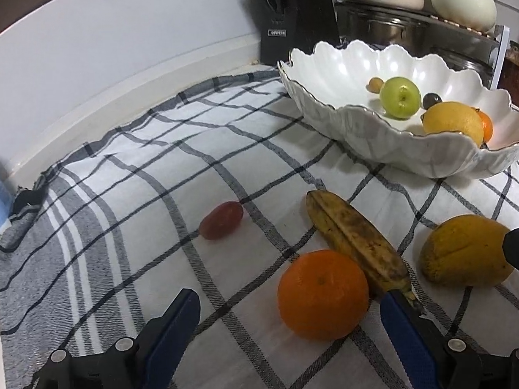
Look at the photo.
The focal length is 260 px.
Q: Would moving the gripper rightward in the image take it from the small red fruit at 221,219 toward the mango?
(A) yes
(B) no
A: A
Q: If the spotted banana were exchanged with the mango, would the spotted banana have to travel rightward in the camera's view?
(A) yes
(B) no
A: A
Q: Cutting the print down the middle and keeping only the left piece, would you still have most of the spotted banana?
(A) yes
(B) no
A: B
Q: To give the green apple more sideways clearance from the small red fruit at 221,219, which way should the green apple be slid in the image, left or right?
(A) right
(B) left
A: A
